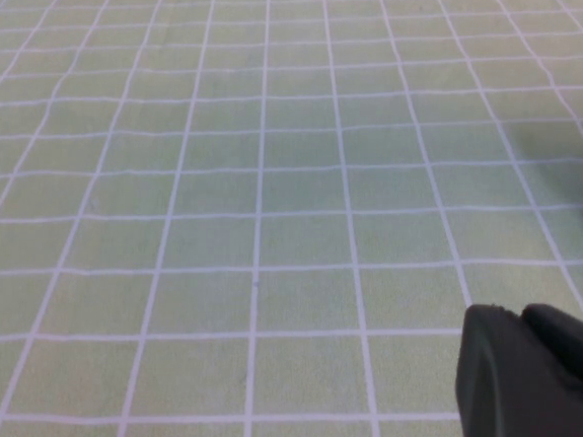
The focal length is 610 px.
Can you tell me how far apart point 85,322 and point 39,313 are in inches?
0.90

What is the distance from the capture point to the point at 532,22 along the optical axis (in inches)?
17.30

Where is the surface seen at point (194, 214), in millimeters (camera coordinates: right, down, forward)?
(-50, -2, 312)

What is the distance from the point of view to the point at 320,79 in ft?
1.307

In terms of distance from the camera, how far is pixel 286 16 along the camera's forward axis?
0.464m

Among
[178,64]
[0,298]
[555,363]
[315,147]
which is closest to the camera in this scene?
[555,363]

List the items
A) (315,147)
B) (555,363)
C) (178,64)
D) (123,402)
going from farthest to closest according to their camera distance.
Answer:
(178,64) → (315,147) → (123,402) → (555,363)

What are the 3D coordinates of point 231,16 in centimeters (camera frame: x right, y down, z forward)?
(-4.6, -15.4, 46.8)

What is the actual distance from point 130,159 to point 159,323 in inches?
4.73

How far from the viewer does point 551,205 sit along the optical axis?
306 mm

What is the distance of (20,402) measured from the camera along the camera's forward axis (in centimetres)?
23.8

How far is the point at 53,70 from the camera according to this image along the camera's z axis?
421 mm

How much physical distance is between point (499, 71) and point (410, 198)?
0.136 meters

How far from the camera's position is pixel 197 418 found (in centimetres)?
23.1

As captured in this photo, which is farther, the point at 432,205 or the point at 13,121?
the point at 13,121

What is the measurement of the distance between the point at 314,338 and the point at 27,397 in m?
0.116

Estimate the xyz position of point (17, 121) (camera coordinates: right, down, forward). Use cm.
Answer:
(-17.0, -6.0, 37.9)

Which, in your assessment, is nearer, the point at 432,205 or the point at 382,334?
the point at 382,334

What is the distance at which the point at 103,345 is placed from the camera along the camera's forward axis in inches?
10.08

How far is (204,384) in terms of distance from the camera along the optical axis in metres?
0.241

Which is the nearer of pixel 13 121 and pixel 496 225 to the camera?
pixel 496 225

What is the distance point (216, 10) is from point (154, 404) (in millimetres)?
334

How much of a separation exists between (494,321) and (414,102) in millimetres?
288
